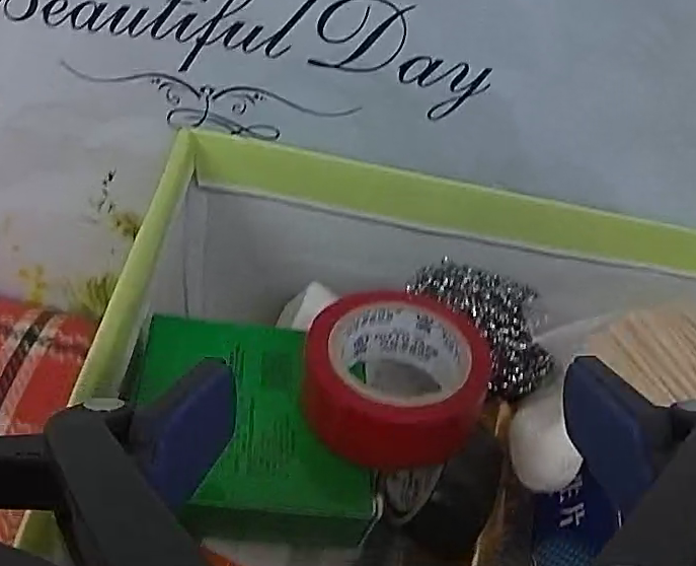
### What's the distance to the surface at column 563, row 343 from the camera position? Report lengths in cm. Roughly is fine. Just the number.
22

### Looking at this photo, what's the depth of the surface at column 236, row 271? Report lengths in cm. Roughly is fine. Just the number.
27

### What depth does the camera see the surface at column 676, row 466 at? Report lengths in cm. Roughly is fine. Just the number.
8

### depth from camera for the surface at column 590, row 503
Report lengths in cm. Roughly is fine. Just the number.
19

